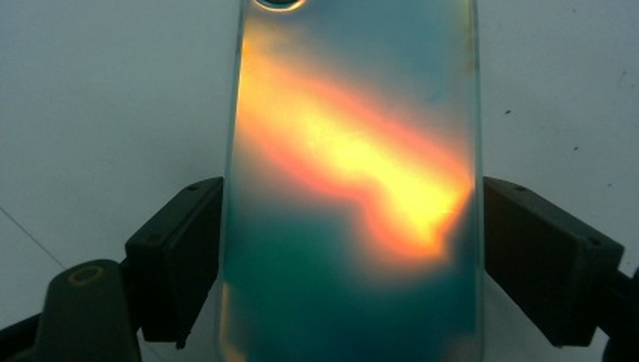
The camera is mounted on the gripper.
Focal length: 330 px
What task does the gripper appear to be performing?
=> Grasping a flat, phone-like object
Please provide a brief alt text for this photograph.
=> Robot gripper around a glossy, multicoloured phone-like object
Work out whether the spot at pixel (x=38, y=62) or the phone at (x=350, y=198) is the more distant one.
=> spot at pixel (x=38, y=62)
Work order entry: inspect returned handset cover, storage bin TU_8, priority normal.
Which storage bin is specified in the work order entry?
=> TU_8
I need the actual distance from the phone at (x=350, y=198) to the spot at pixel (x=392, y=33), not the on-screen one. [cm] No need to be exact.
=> 5
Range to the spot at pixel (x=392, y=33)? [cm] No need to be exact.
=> 9
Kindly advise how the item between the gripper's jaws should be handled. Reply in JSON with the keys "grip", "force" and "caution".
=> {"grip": "hold by the two long side edges", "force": "gentle", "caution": "avoid scratching the glossy surface"}
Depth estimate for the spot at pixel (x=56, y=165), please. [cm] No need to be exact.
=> 11
